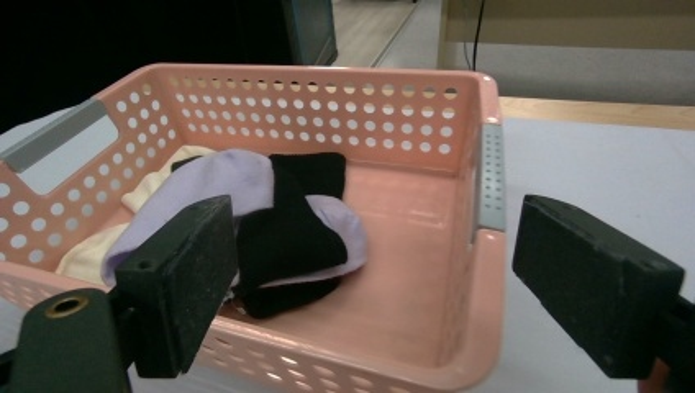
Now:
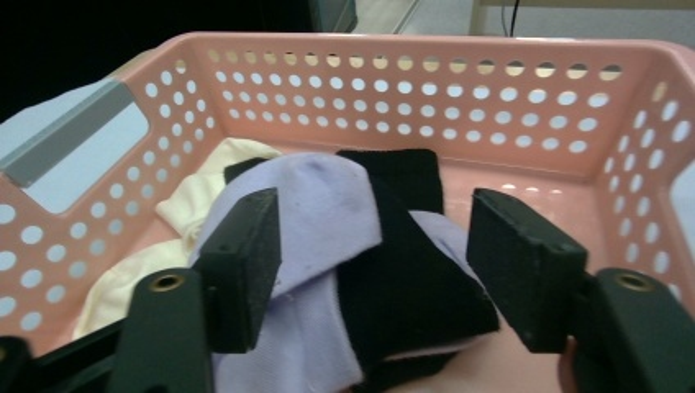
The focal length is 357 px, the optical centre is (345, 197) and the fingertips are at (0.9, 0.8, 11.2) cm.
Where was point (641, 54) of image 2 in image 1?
[465, 81]
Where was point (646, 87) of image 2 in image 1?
[471, 104]
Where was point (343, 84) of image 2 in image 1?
[271, 103]
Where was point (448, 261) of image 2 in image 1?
[315, 218]
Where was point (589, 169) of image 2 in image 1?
[454, 166]
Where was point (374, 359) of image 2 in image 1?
[255, 285]
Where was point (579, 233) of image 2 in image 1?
[440, 212]
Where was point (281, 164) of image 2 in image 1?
[210, 157]
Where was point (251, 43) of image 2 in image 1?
[202, 72]
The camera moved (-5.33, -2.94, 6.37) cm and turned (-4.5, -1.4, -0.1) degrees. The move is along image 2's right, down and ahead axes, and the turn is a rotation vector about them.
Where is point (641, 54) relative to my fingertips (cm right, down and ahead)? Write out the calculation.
Match in image 1: (465, 81)
Lens distortion: small
With the camera's turn undone = (465, 81) rotated by (4.5, 1.4, 0.1) degrees = (479, 48)
Shift in x = 479 − 641 = -162 px
Pixels from centre = 479 − 345 = 134 px
Depth = (focal length × move right − pixels from centre × move ahead) / shift = (357 × (-5.33) − 134 × 6.37) / (-162) = (-1902.81 − 853.58) / (-162) = -2756.39 / (-162) = 17.0 cm
Right of the camera = (x − centre x) × depth / focal length = (641 − 345) × 17.0 / 357 = 14.1 cm
Down from the camera = (y − centre y) × depth / focal length = (54 − 197) × 17.0 / 357 = -6.8 cm
From the fingertips = (right, down, depth) − fingertips = (14.1, -6.8, 17.0) − (0.9, 0.8, 11.2) = (13.2, -7.6, 5.8) cm
Would closing now pinch that exact spot? no
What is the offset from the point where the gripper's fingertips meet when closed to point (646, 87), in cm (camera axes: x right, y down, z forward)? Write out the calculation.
Match in image 1: (471, 104)
Lens distortion: small
With the camera's turn undone = (471, 104) rotated by (4.5, 1.4, 0.1) degrees = (484, 73)
Shift in x = 484 − 646 = -162 px
Pixels from centre = 484 − 345 = 139 px
Depth = (focal length × move right − pixels from centre × move ahead) / shift = (357 × (-5.33) − 139 × 6.37) / (-162) = (-1902.81 − 885.43) / (-162) = -2788.24 / (-162) = 17.2 cm
Right of the camera ≈ 14.7 cm
Down from the camera ≈ -5.3 cm
From the fingertips = (right, down, depth) − fingertips = (14.7, -5.3, 17.2) − (0.9, 0.8, 11.2) = (13.8, -6.1, 6.0) cm
Would closing now pinch that exact spot? no
